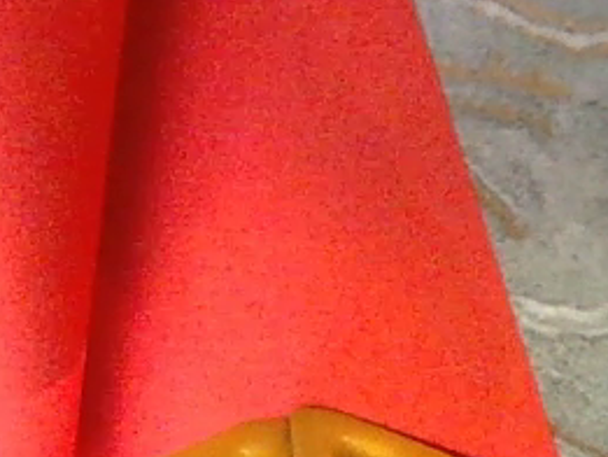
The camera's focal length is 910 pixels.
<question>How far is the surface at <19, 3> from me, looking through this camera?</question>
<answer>About 0.076 m</answer>
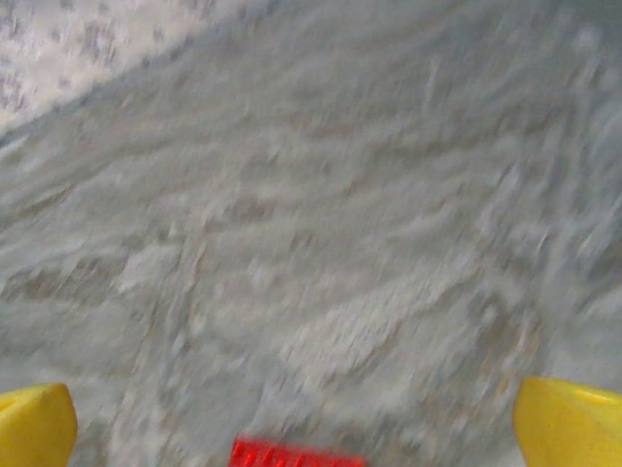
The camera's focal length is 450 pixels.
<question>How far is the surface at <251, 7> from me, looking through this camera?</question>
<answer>About 0.452 m</answer>
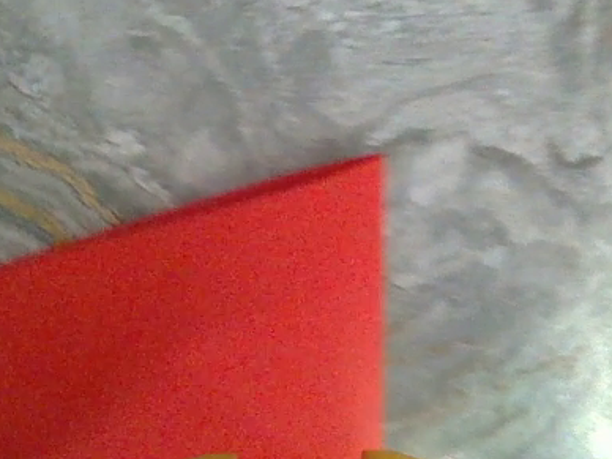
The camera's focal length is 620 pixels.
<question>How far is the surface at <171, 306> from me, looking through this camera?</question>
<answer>About 0.104 m</answer>
